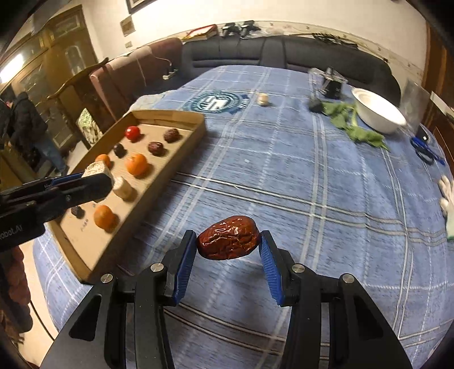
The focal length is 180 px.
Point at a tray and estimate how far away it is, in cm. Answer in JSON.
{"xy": [92, 250], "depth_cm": 17.8}
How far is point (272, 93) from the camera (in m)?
0.371
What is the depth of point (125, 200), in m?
0.223
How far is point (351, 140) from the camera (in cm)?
24.0
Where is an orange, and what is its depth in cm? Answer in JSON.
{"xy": [136, 164], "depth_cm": 23.0}
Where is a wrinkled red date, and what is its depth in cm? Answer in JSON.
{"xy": [234, 237], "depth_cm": 10.9}
